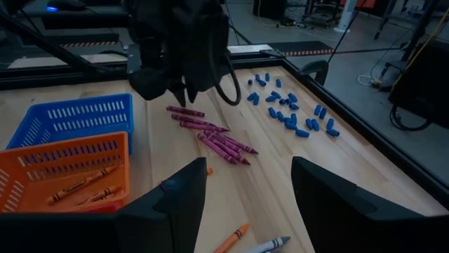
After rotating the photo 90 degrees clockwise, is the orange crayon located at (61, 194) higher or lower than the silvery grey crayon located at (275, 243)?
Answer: higher
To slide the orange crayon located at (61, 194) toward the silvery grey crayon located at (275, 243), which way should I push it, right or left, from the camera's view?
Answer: right
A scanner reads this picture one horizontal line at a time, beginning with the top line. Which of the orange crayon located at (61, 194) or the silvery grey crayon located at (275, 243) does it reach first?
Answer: the orange crayon
